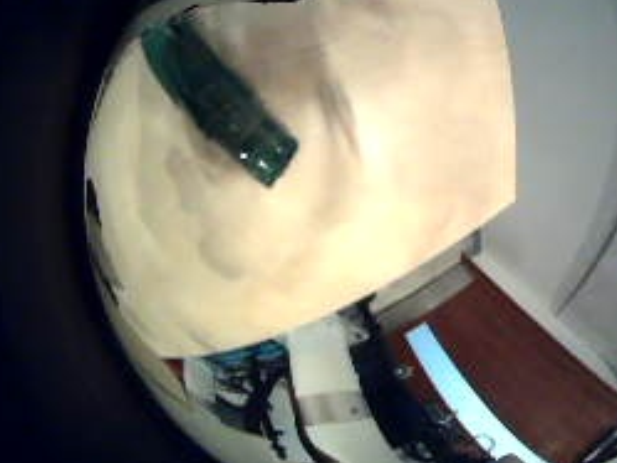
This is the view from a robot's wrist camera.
estimated depth of the bare table @ (315, 248) (mm): 183
estimated depth of the point at (447, 102) (mm): 97
estimated depth of the point at (422, 169) (mm): 133
